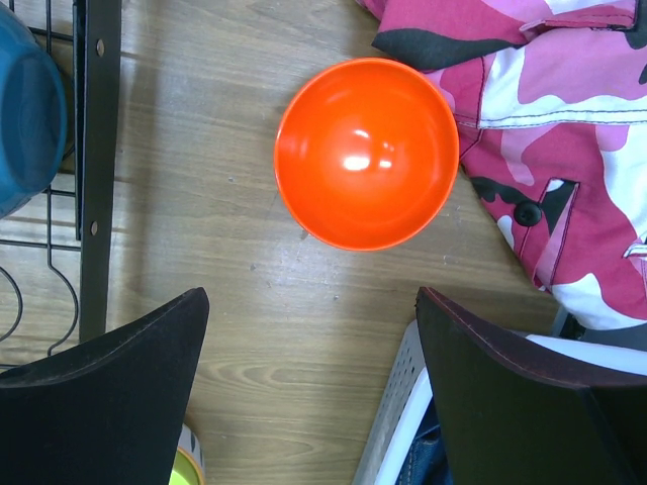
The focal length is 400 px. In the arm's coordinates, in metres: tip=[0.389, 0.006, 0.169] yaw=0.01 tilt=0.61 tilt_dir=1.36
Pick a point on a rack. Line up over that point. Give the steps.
Rack: at (93, 40)
Spot straight below the gripper: (286, 216)
Offset right in the picture ~ -0.094 m
Offset up in the picture ~ 0.105 m
Picture right, in the arm's axes = (cos(yaw), sin(yaw)) = (cos(0.01), sin(0.01)) = (1.000, 0.010)
Picture up, in the arm's axes = (-sin(yaw), cos(yaw)) = (-0.010, 1.000)
Move = offset right * picture right + offset up * picture up = -0.094 * (1.000, 0.010) + 0.105 * (-0.010, 1.000) = (-0.095, 0.104) m
Goal = tip + move = (0.389, 0.006) + (-0.095, 0.104) = (0.294, 0.110) m
Length of the move = sqrt((-0.095)**2 + 0.104**2) = 0.141 m
Lined up before the move (within 0.02 m)? 0.141 >= 0.02, so no
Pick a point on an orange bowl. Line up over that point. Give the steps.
Orange bowl: at (367, 146)
Spot straight below the gripper: (286, 216)
Offset right in the picture ~ 0.053 m
Offset up in the picture ~ 0.050 m
Picture right, in the arm's axes = (cos(yaw), sin(yaw)) = (cos(0.01), sin(0.01)) = (1.000, 0.010)
Picture up, in the arm's axes = (-sin(yaw), cos(yaw)) = (-0.010, 1.000)
Move = offset right * picture right + offset up * picture up = 0.053 * (1.000, 0.010) + 0.050 * (-0.010, 1.000) = (0.052, 0.051) m
Goal = tip + move = (0.389, 0.006) + (0.052, 0.051) = (0.441, 0.057) m
Length of the move = sqrt(0.052**2 + 0.051**2) = 0.073 m
Lined up before the move (within 0.02 m)? 0.073 >= 0.02, so no
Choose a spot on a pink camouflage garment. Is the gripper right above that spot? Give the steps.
Pink camouflage garment: at (540, 78)
Spot straight below the gripper: (286, 216)
Offset right in the picture ~ 0.138 m
Offset up in the picture ~ 0.088 m
Picture right, in the arm's axes = (cos(yaw), sin(yaw)) = (cos(0.01), sin(0.01)) = (1.000, 0.010)
Picture up, in the arm's axes = (-sin(yaw), cos(yaw)) = (-0.010, 1.000)
Move = offset right * picture right + offset up * picture up = 0.138 * (1.000, 0.010) + 0.088 * (-0.010, 1.000) = (0.137, 0.089) m
Goal = tip + move = (0.389, 0.006) + (0.137, 0.089) = (0.526, 0.095) m
Length of the move = sqrt(0.137**2 + 0.089**2) = 0.163 m
Lined up (within 0.02 m)? 0.163 >= 0.02, so no
